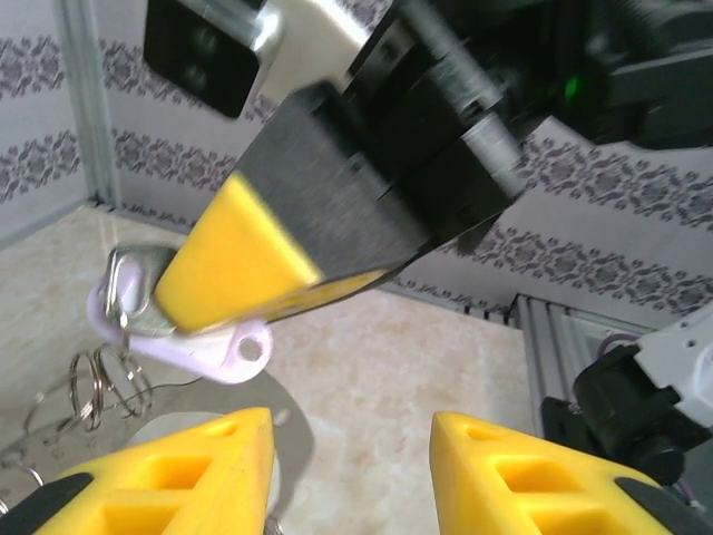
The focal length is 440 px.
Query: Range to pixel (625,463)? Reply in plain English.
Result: 33.3 centimetres from the camera.
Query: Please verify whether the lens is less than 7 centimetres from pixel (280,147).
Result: no
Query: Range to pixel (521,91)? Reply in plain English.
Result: Approximately 17.7 centimetres.
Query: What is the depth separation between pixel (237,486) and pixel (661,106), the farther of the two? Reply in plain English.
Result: Around 10.3 centimetres deeper.
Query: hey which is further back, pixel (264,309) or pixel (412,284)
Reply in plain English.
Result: It's pixel (412,284).
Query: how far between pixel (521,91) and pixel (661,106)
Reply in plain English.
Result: roughly 5.4 centimetres
